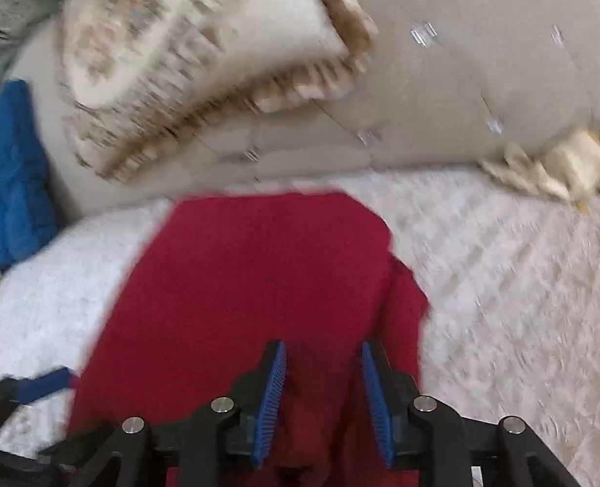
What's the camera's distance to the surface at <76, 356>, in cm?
22.9 centimetres.

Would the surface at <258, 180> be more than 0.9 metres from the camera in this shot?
No.

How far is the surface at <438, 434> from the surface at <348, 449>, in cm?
4.7 centimetres.

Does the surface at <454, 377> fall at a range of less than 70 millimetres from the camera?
No.

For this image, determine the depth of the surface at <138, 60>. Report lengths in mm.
235 millimetres.

